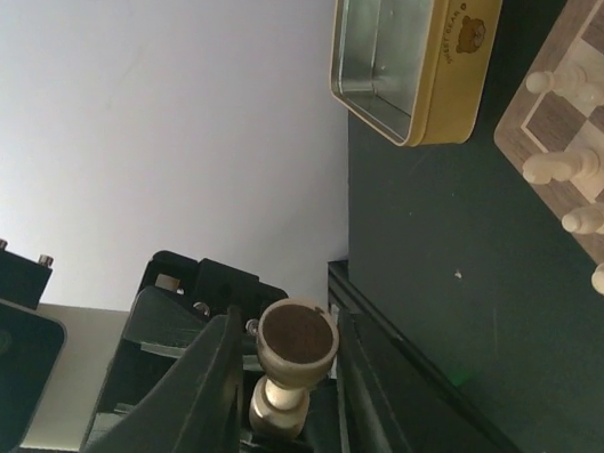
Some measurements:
Prompt: How much should the claw move across and up or down to aim at the chessboard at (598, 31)? Use a full sentence.
Response: To face the chessboard head-on, the hand should translate 15.7 centimeters right and 4.2 centimeters up.

Prompt: The chessboard: still ahead of the fingertips after they advance 7 centimeters in the direction they face?
Response: Yep.

Prompt: What's the left-right separation from the fingertips to the pale pawn at (544, 168)? Use a full sentence.
Response: Laterally, the pale pawn at (544, 168) lies away from the gripper tips by 13.1 centimeters right.

Prompt: Would the hand remain short of the pale pawn at (544, 168) following a 10 centimeters forward move along its axis?
Response: Yep.

